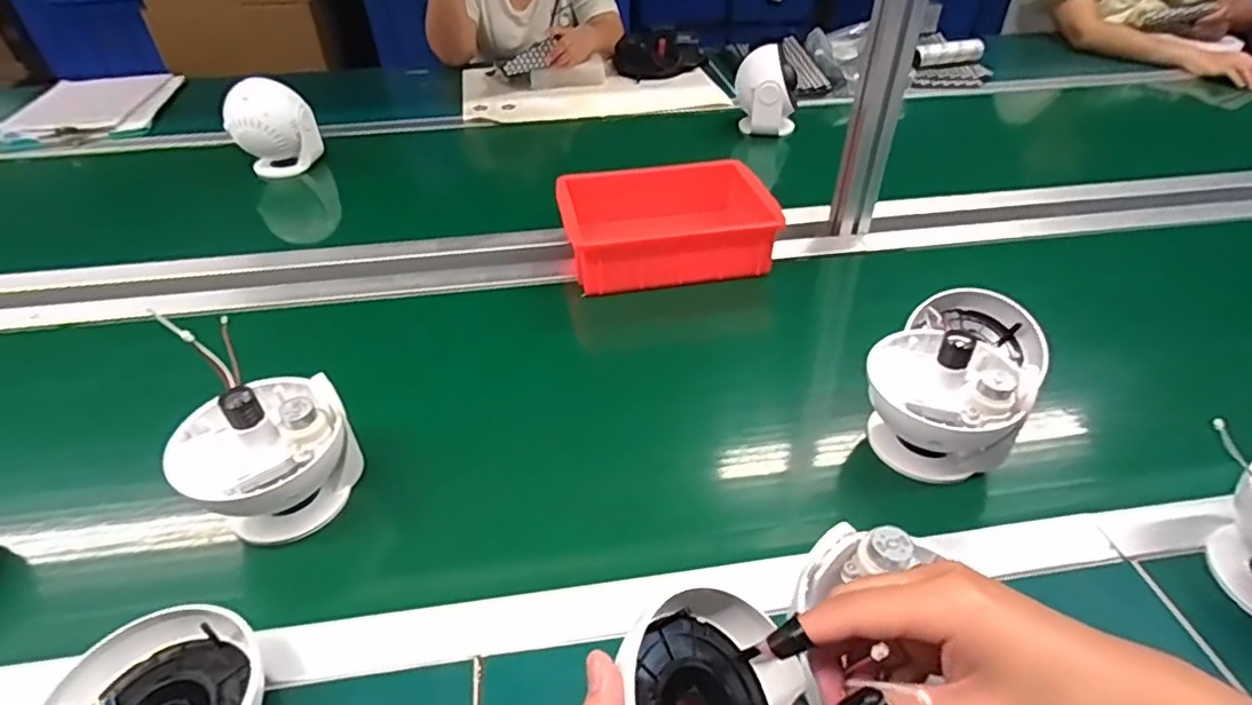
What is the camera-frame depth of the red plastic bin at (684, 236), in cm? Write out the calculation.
Opposite edges: (567, 239), (783, 211)
Real size parallel to the image plane ~ 26.1 cm
Size in pixels = sqrt((783 - 567)**2 + (239 - 211)**2) = 218 px
Focal length ~ 660 px
Distance = focal length * real size / size in pixels = 660 * 26.1 / 218 = 79.0 cm
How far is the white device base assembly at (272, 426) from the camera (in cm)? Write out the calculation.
Opposite edges: (226, 315), (226, 517)
Real size parallel to the image plane ~ 15.2 cm
Size in pixels = 517 - 315 = 202 px
Distance = focal length * real size / size in pixels = 660 * 15.2 / 202 = 49.7 cm
